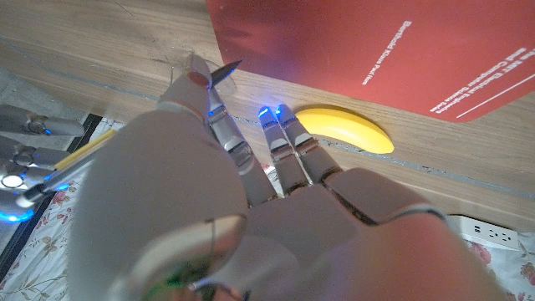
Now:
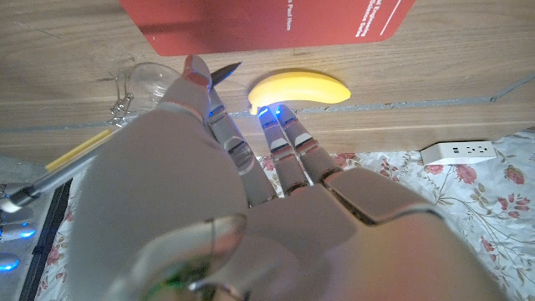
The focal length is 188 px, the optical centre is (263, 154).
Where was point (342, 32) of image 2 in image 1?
[417, 103]
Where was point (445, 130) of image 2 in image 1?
[471, 206]
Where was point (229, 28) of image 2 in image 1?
[305, 64]
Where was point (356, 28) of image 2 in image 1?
[435, 104]
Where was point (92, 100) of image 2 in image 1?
[139, 73]
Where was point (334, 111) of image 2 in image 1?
[368, 156]
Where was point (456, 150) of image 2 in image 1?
[477, 228]
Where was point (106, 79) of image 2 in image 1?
[160, 61]
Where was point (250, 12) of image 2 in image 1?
[332, 59]
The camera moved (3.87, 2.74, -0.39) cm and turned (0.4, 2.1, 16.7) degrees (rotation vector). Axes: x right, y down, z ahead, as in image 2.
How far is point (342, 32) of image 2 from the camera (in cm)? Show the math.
In image 1: (417, 103)
Lens distortion: small, but non-square pixels can throw off triangulation
Estimated depth ≈ 17.3 cm
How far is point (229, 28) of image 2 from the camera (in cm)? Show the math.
In image 1: (305, 64)
Lens distortion: small, but non-square pixels can throw off triangulation
Estimated depth ≈ 16.8 cm
